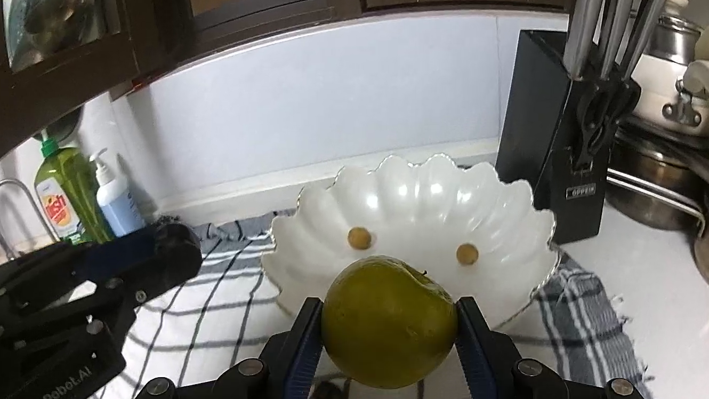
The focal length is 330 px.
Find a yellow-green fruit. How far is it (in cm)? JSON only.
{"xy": [388, 324], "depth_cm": 9.9}
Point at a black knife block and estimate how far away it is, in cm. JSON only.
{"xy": [539, 141], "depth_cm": 31.0}
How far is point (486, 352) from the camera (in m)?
0.09
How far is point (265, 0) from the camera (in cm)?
44.5
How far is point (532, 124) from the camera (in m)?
0.32
